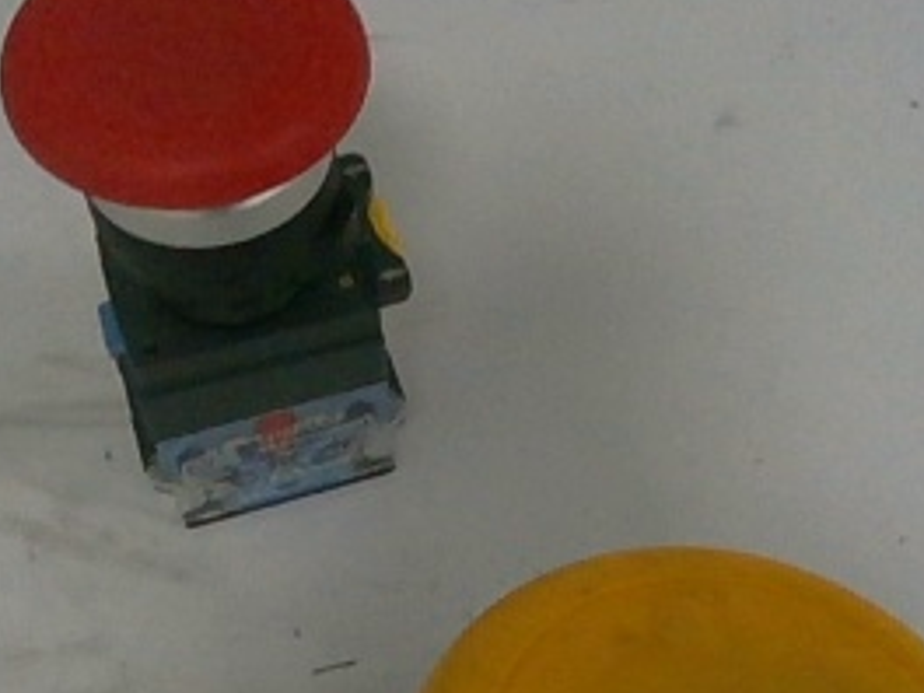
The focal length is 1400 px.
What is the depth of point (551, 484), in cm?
20.6
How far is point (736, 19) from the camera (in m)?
0.25
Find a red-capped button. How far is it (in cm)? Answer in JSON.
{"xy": [183, 64], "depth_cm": 14.1}
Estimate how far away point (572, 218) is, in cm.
22.8
